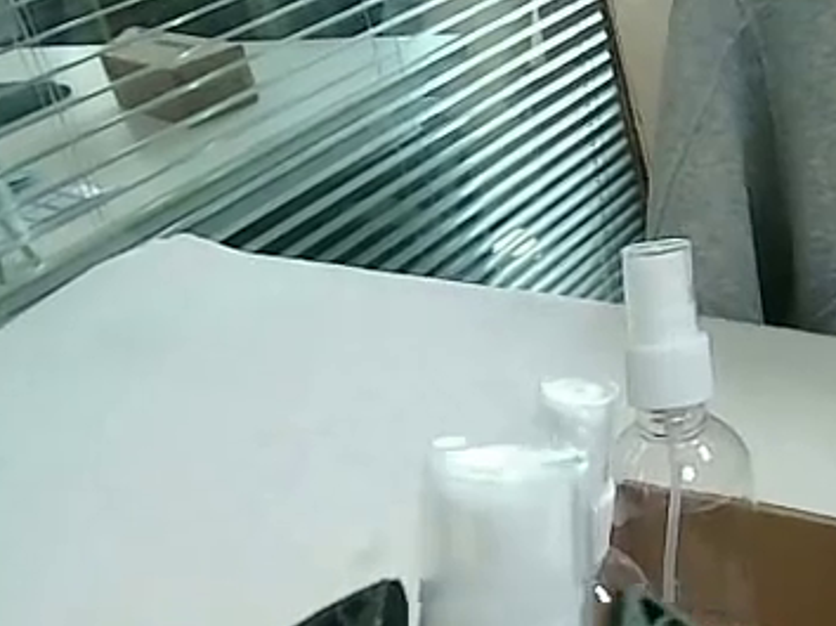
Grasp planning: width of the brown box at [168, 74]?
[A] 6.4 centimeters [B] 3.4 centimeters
A

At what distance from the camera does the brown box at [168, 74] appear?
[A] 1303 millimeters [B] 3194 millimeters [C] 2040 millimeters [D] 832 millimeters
D

